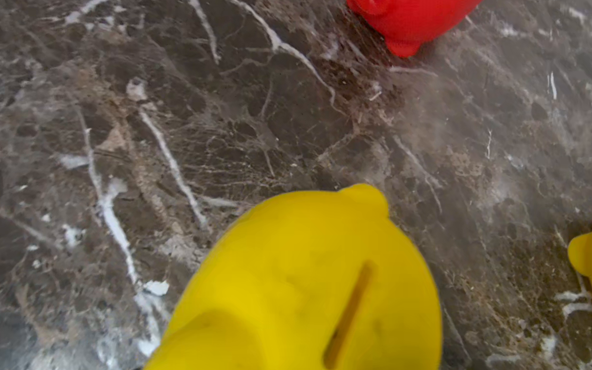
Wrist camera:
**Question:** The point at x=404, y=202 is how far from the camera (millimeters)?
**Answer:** Approximately 219 mm

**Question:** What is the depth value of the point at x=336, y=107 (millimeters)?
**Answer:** Approximately 238 mm

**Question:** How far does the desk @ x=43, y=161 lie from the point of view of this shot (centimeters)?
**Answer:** Approximately 19.5 cm

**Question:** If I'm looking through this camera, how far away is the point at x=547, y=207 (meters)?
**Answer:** Approximately 0.235 m

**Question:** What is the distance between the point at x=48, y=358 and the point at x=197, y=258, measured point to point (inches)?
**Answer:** Approximately 3.2 in

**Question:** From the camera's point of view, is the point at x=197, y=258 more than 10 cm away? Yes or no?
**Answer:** Yes

